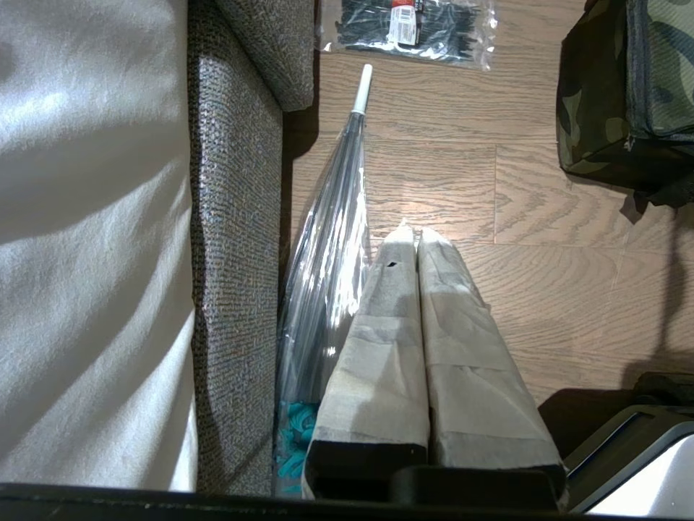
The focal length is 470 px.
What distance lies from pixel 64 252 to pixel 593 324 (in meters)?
0.59

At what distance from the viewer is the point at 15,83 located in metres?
0.16

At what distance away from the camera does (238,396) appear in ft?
1.19

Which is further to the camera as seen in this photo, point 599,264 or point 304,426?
point 599,264

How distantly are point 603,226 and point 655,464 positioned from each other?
13.08 inches

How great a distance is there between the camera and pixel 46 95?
170 mm

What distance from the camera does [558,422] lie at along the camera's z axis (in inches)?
22.99

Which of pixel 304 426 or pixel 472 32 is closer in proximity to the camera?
pixel 304 426

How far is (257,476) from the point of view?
0.44 metres

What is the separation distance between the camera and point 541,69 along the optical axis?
2.005ft

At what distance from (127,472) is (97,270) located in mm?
93

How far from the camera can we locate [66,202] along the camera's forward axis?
7.09 inches

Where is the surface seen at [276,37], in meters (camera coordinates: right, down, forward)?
(-0.051, -0.163, 0.348)

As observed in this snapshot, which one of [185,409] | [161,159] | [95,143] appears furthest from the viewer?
[185,409]

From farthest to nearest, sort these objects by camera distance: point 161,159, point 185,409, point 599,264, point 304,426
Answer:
point 599,264, point 304,426, point 185,409, point 161,159

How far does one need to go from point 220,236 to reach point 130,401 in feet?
0.41

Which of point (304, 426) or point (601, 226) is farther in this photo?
point (601, 226)

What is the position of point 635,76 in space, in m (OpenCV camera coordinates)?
(0.271, -0.173, 0.427)

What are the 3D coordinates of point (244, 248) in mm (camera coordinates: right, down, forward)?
(-79, -9, 368)

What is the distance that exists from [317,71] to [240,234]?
0.37m

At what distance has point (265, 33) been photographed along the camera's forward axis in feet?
1.09

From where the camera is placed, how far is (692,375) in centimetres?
57.0

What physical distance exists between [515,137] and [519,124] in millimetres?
18
